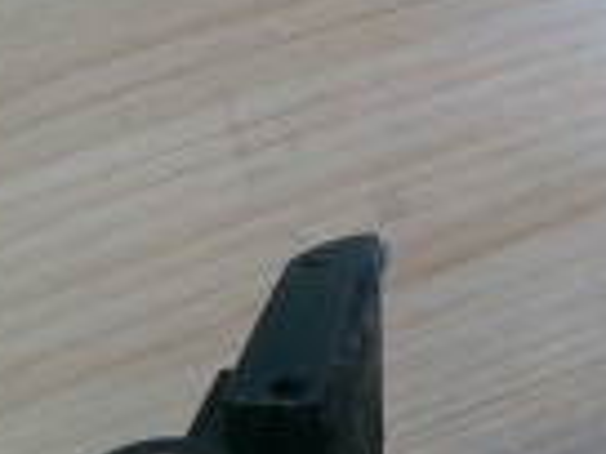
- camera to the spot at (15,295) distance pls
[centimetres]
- 16.4 cm
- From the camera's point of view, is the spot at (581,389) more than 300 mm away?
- no
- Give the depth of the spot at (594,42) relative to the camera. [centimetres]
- 17.8 cm
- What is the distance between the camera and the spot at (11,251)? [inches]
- 6.7 in
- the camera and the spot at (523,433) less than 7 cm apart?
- no
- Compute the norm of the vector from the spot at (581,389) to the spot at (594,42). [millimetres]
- 76 mm
